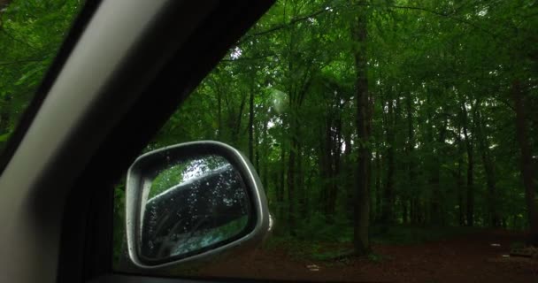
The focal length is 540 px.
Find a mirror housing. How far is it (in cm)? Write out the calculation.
Pixel: (182, 208)
Edge pixels: (126, 225), (260, 183)
Apparent size = √((260 − 126)² + (225 − 183)²) = 140 px
Physical size ≈ 20.7 cm
Distance = focal length × physical size ÷ apparent size = 540 × 20.7 ÷ 140 = 79.8 cm
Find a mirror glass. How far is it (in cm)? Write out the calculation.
Pixel: (192, 208)
Edge pixels: (141, 240), (241, 177)
Apparent size = √((241 − 141)² + (240 − 177)²) = 118 px
Physical size ≈ 17.3 cm
Distance = focal length × physical size ÷ apparent size = 540 × 17.3 ÷ 118 = 79.2 cm
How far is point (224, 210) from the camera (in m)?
0.768
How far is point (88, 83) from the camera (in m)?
0.684
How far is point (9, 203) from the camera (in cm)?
76.8
